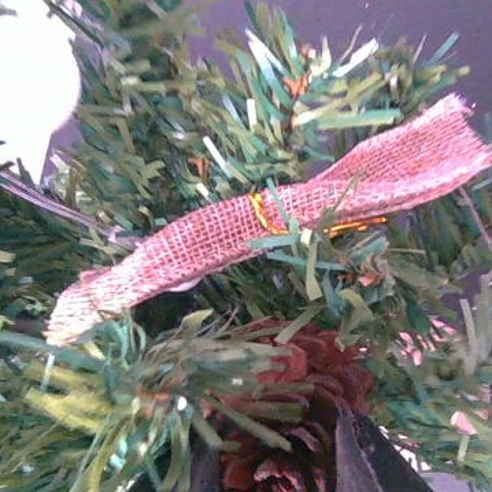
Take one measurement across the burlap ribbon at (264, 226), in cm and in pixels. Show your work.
True span ≈ 10.9 cm
Opposite edges: (48, 325), (474, 132)
Apparent span = √((474 - 48)² + (325 - 132)²) = 468 px
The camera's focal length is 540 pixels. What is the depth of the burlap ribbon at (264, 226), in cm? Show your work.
Distance from the camera = focal length × true span / apparent span = 540 × 10.9 / 468 = 12.6 cm
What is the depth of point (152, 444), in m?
0.08
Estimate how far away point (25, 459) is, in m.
0.11
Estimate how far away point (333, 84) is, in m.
0.12
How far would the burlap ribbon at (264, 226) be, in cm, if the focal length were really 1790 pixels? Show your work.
Distance from the camera = focal length × true span / apparent span = 1790 × 10.9 / 468 = 41.7 cm
